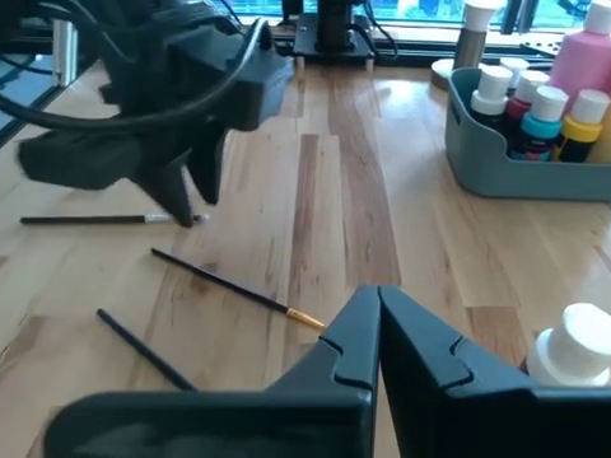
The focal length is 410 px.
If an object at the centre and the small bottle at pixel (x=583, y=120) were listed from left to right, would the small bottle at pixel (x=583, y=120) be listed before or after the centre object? after
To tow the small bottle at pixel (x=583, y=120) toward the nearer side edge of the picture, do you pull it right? yes
